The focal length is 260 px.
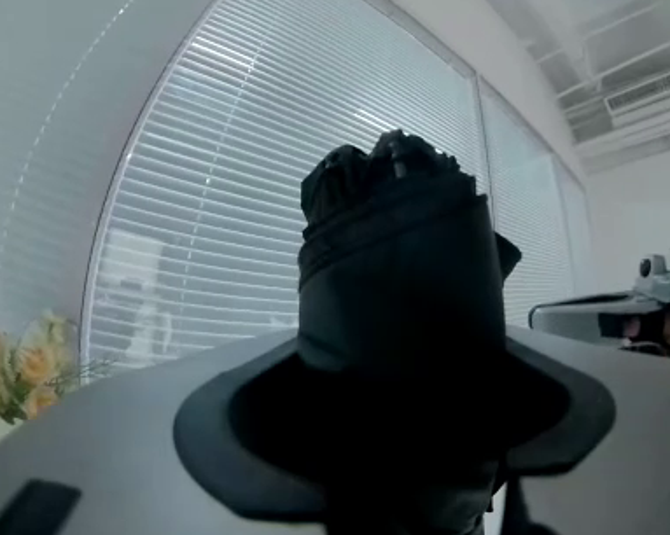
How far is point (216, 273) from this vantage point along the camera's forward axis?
47.0 centimetres

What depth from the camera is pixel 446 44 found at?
2.781 ft

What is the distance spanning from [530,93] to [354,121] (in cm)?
184.3

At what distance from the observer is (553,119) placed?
159.4cm

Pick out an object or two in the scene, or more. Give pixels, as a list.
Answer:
- umbrella [392,270]

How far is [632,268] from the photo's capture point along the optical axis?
1586mm

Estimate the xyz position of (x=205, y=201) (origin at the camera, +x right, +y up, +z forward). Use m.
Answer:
(-0.236, 0.108, 0.462)

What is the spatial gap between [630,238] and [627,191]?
0.548 metres

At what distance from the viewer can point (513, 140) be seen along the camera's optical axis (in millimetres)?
1069

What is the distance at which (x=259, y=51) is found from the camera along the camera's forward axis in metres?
0.499

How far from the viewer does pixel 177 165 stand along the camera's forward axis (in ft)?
1.434

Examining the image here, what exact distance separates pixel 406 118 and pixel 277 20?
477mm

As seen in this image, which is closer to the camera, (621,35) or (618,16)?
(618,16)

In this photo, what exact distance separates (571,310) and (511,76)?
190.4 cm

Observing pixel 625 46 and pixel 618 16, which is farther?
pixel 625 46

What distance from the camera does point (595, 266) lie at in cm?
182.5

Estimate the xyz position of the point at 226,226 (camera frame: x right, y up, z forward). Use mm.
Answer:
(-199, 69, 480)
